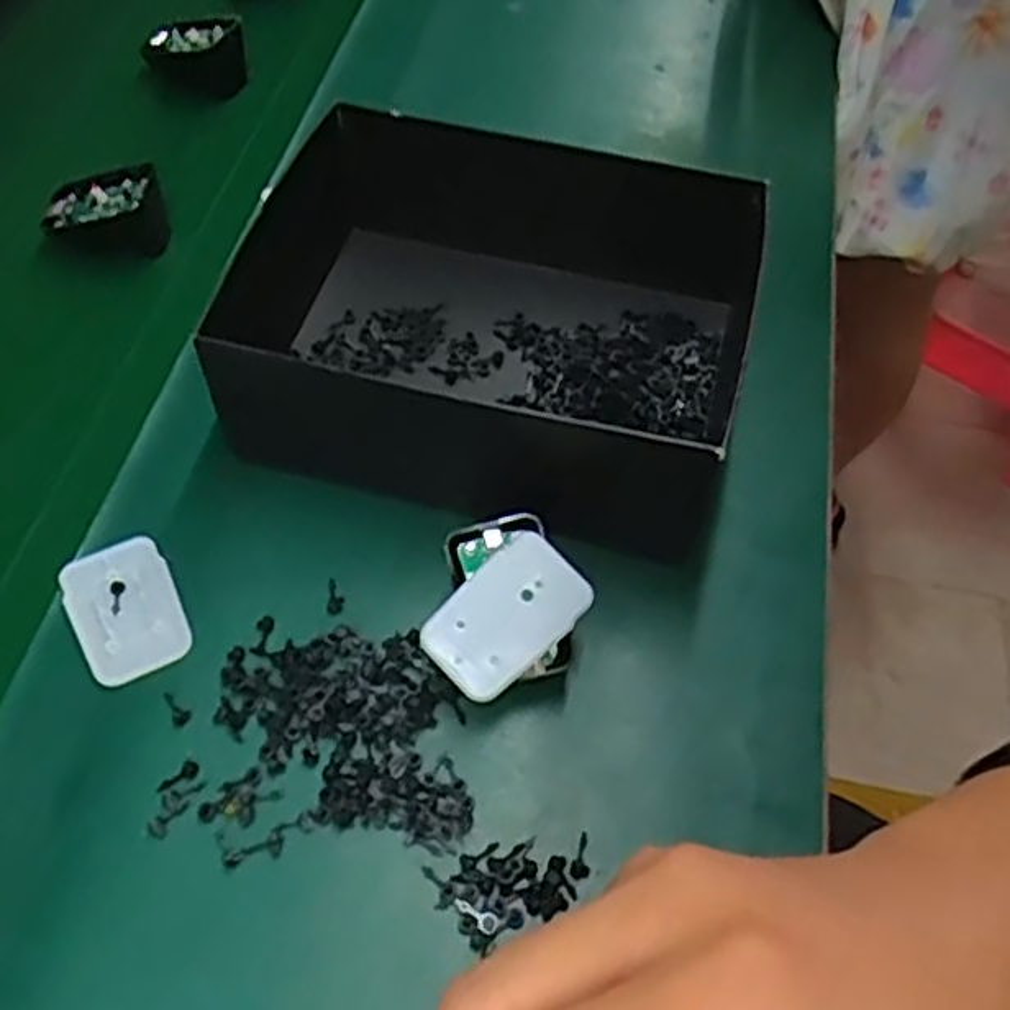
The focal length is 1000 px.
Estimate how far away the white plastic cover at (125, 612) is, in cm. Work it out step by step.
Edge pixels: (101, 549), (151, 673)
Physical size ≈ 5.9 cm
Size in pixels = √((151 − 101)² + (673 − 549)²) = 134 px
Depth = focal length × physical size ÷ size in pixels = 1000 × 5.9 ÷ 134 = 44.0 cm
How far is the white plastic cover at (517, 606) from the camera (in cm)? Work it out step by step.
Edge pixels: (445, 676), (565, 558)
Physical size ≈ 7.0 cm
Size in pixels = √((565 − 445)² + (676 − 558)²) = 168 px
Depth = focal length × physical size ÷ size in pixels = 1000 × 7.0 ÷ 168 = 41.7 cm
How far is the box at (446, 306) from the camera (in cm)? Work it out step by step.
Edge pixels: (224, 277), (739, 381)
Physical size ≈ 26.5 cm
Size in pixels = √((739 − 224)² + (381 − 277)²) = 525 px
Depth = focal length × physical size ÷ size in pixels = 1000 × 26.5 ÷ 525 = 50.5 cm
